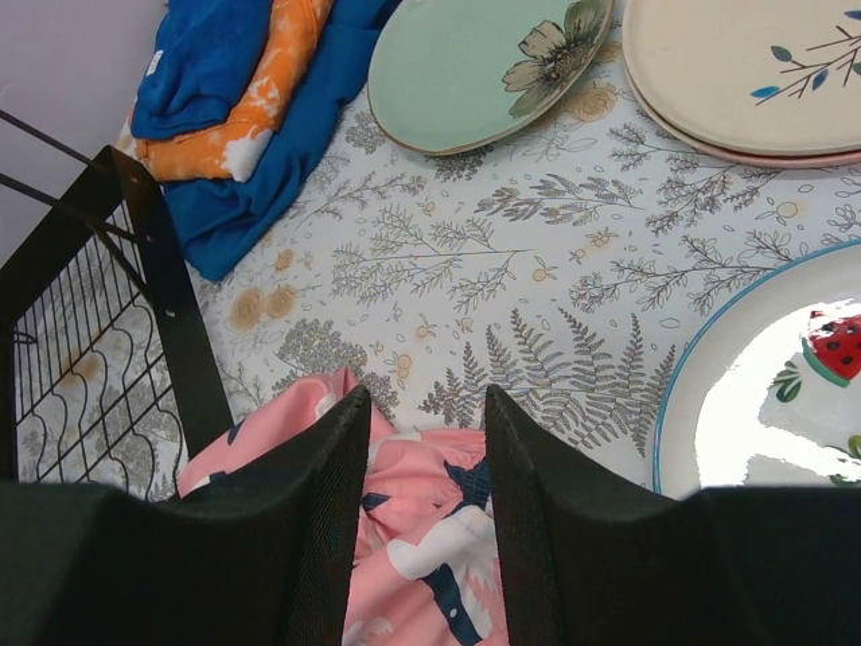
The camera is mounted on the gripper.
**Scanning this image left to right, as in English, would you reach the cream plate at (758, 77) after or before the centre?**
after

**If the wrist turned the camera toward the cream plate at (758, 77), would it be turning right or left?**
right

